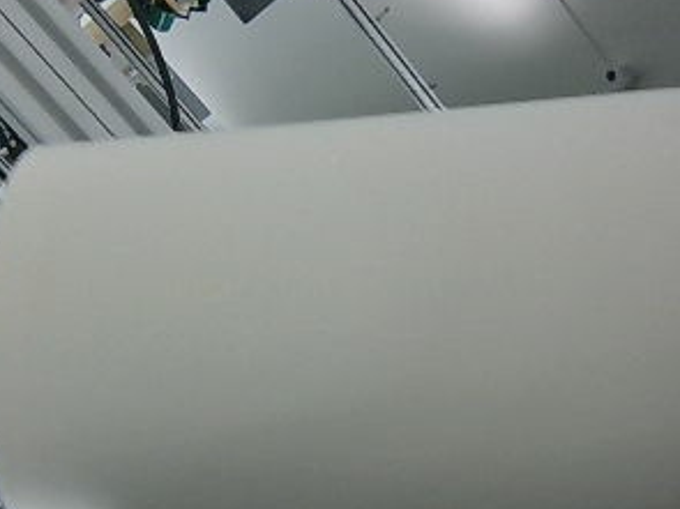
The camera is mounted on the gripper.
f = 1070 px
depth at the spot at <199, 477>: 4.9 inches
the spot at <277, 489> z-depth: 4.8 inches
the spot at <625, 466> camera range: 4.3 inches
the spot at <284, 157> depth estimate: 5.0 inches
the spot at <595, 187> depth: 4.4 inches
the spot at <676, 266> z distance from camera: 4.2 inches
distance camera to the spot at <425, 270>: 4.5 inches
